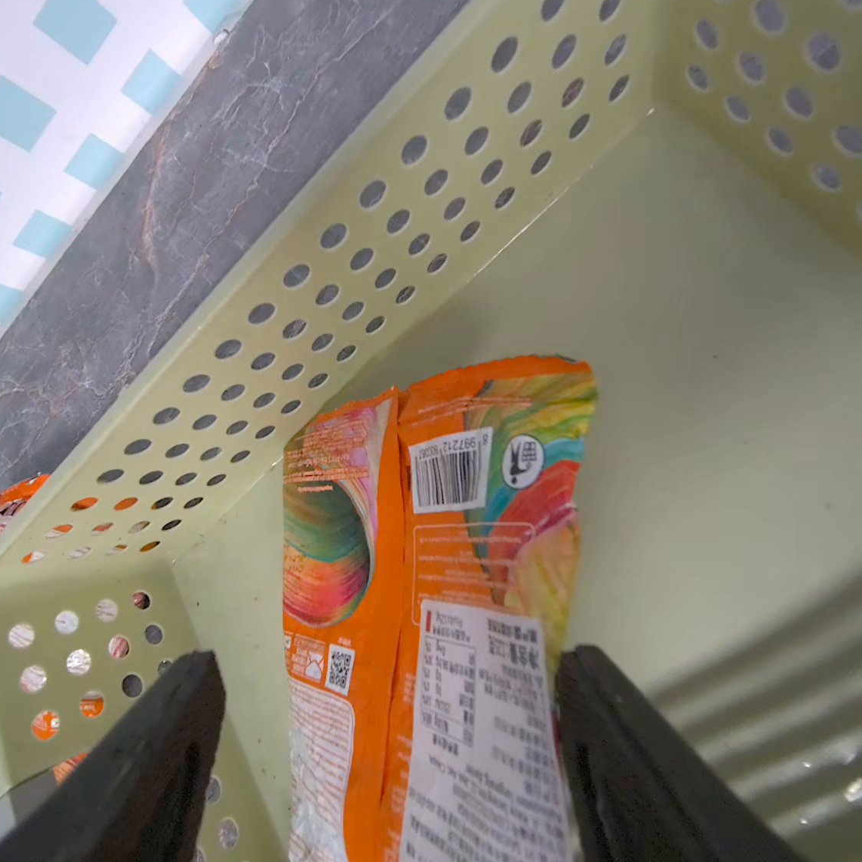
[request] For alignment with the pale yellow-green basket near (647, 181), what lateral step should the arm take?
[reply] right by 3.4 in
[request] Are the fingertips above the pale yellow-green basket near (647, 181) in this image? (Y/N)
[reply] N
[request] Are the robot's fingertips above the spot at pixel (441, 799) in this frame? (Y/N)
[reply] Y
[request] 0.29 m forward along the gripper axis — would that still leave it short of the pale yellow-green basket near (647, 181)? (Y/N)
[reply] N
